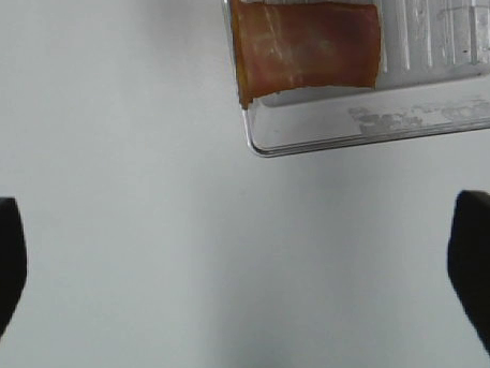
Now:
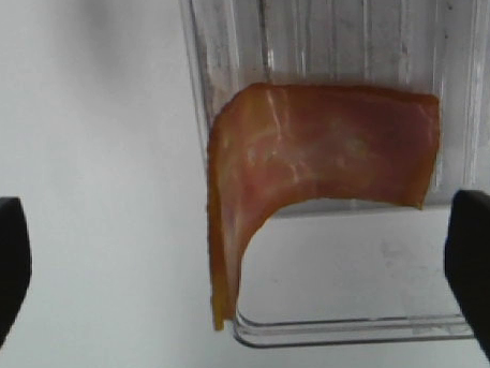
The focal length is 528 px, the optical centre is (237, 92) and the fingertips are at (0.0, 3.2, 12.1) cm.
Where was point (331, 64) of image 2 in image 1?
out of view
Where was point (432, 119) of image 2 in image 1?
[373, 20]
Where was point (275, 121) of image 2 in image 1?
[271, 30]
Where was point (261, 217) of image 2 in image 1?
[265, 90]
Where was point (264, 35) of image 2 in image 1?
out of view
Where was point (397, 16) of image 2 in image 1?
out of view
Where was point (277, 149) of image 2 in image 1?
[274, 49]
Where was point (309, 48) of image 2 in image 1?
out of view
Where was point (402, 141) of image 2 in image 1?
[355, 37]
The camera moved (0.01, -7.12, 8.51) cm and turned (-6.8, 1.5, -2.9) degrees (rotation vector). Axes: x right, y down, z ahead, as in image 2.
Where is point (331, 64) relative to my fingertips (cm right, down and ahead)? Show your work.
Match in image 1: out of view, so can't triangulate
Depth ≈ 17.2 cm
Right of the camera = (x - centre x) * depth / focal length = (331 - 237) * 17.2 / 528 = 3.1 cm
Down from the camera = (y - centre y) * depth / focal length = (64 - 92) * 17.2 / 528 = -0.9 cm
From the fingertips = (right, down, depth) - fingertips = (3.1, -0.9, 17.2) - (0.0, 3.2, 12.1) = (3.1, -4.1, 5.1) cm
Would the fingertips close on that exact spot? no
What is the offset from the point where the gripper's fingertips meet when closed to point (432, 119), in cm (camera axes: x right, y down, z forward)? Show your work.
Match in image 1: (373, 20)
Lens distortion: small
Without the rotation = (373, 20) rotated by (6.8, -1.5, 2.9) degrees = (366, -38)
Parallax in y = -38 - 119 = -157 px
Pixels from centre = -38 - 92 = -130 px
Depth = (focal length * move down - pixels from centre * move ahead) / parallax = (528 * (-7.12) - (-130) * 8.51) / (-157) = (-3759.36 - (-1106.3)) / (-157) = -2653.06 / (-157) = 16.9 cm
Right of the camera = (x - centre x) * depth / focal length = (432 - 237) * 16.9 / 528 = 6.2 cm
Down from the camera = (y - centre y) * depth / focal length = (119 - 92) * 16.9 / 528 = 0.9 cm
From the fingertips = (right, down, depth) - fingertips = (6.2, 0.9, 16.9) - (0.0, 3.2, 12.1) = (6.2, -2.3, 4.8) cm
Would the fingertips close on that exact spot? no
